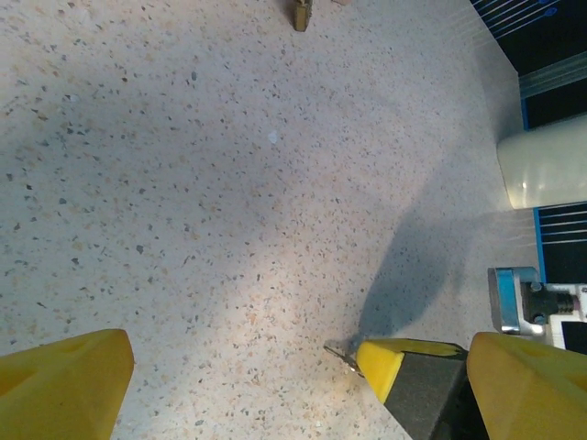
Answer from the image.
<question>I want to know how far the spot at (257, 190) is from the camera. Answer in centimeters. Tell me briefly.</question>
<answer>22.7 centimetres, roughly.</answer>
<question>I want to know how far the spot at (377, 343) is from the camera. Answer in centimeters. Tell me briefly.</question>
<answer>24.7 centimetres, roughly.</answer>
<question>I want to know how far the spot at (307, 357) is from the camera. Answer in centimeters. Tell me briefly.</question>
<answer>23.6 centimetres, roughly.</answer>
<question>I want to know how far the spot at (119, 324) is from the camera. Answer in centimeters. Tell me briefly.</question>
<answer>16.1 centimetres, roughly.</answer>
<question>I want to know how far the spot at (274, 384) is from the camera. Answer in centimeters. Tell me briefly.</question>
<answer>21.5 centimetres, roughly.</answer>
